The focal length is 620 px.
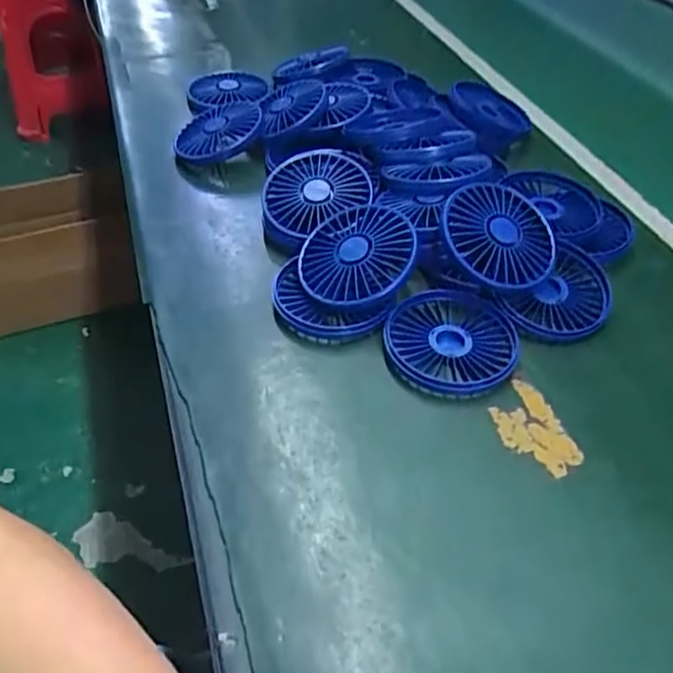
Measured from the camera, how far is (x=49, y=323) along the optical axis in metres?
1.341

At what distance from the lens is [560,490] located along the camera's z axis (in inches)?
13.86

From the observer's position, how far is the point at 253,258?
0.492 metres

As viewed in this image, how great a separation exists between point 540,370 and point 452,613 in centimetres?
17.5

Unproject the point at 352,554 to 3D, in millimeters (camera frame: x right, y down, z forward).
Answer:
(8, 113, 323)

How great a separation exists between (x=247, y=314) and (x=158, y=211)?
0.144m

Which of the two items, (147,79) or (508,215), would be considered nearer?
(508,215)

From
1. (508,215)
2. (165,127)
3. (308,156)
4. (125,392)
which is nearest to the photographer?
(508,215)

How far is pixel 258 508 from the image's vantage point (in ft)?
1.108

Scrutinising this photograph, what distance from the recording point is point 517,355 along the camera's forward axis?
0.411m

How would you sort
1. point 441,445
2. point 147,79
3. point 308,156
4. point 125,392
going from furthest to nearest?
1. point 125,392
2. point 147,79
3. point 308,156
4. point 441,445

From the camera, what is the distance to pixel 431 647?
0.953ft

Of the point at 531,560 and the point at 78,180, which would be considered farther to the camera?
the point at 78,180

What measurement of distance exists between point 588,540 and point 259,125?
42.9cm

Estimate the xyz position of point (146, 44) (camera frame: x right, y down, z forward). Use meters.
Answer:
(-0.218, -0.334, 0.711)

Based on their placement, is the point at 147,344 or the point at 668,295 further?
the point at 147,344

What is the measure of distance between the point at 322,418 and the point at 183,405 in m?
0.088

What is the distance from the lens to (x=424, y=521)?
1.114 ft

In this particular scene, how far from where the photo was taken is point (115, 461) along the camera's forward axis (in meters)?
1.151

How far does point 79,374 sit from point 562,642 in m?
1.170

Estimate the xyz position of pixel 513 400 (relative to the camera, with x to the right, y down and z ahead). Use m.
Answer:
(0.112, 0.041, 0.394)

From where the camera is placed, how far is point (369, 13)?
0.882 metres

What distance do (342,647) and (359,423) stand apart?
13.1cm
